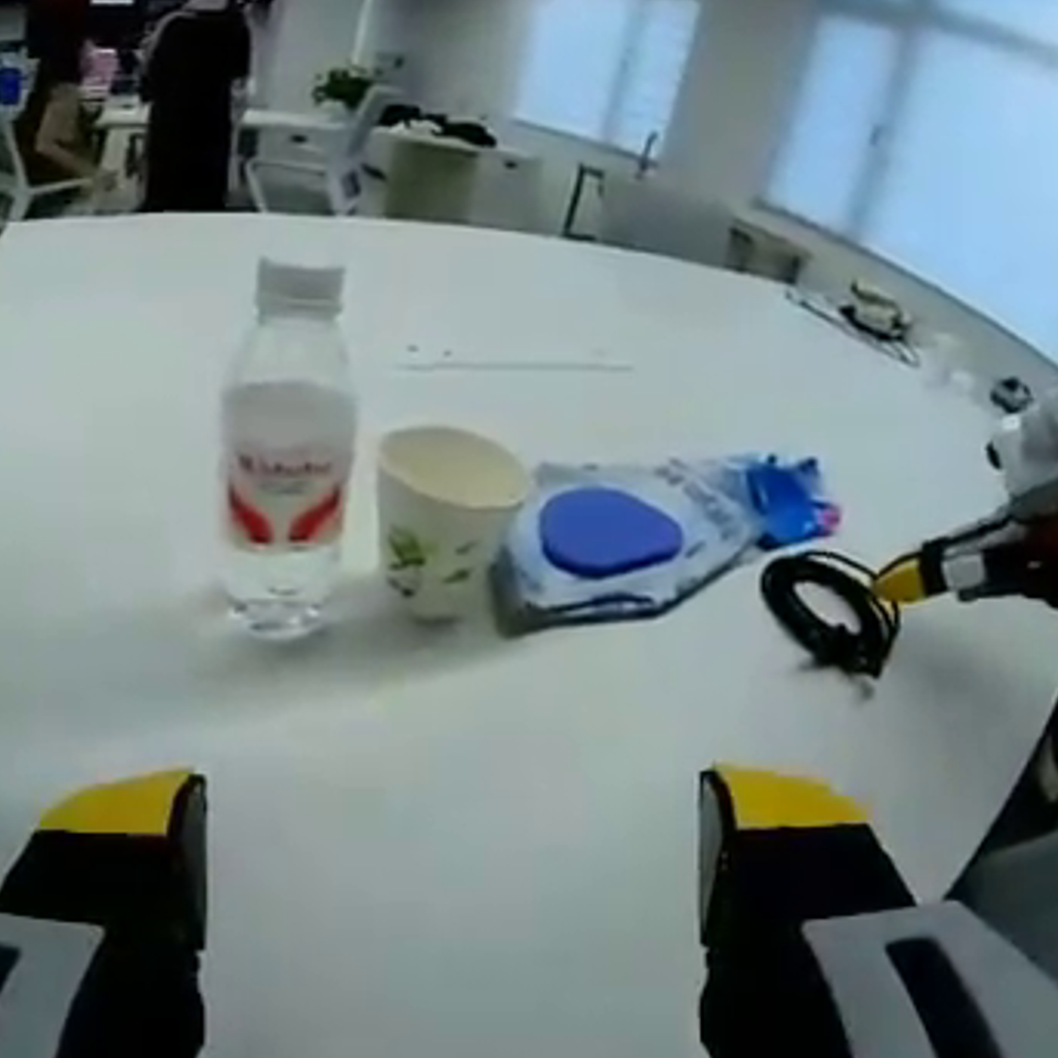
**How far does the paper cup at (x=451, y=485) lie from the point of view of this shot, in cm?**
Roughly 30.9 cm from the viewpoint.

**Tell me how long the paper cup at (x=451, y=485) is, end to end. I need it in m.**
Best guess, 0.093 m.

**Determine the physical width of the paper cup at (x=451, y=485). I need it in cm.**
roughly 5.8 cm

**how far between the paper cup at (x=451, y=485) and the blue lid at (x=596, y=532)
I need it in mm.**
About 131 mm apart.

